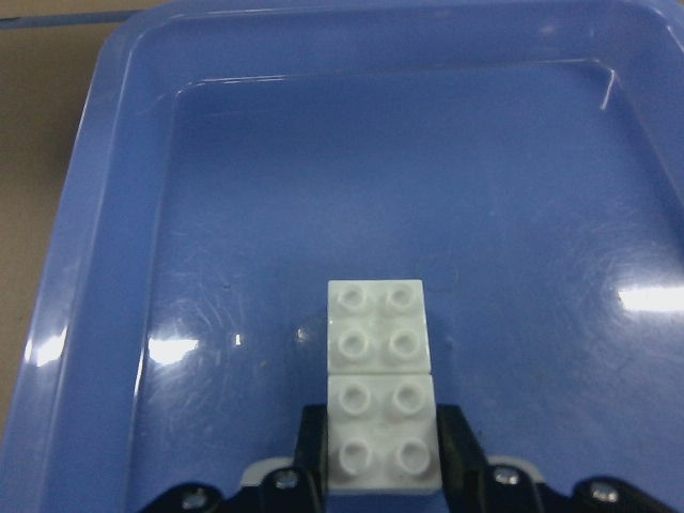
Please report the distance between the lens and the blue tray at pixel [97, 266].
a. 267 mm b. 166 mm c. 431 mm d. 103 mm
b

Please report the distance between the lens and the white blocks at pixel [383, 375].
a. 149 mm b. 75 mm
a

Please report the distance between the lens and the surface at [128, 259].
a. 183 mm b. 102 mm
a

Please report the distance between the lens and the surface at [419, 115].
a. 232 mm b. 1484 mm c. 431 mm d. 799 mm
a

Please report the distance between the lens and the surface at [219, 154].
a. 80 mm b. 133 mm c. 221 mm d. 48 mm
c

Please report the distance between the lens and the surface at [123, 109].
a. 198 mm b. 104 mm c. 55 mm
a

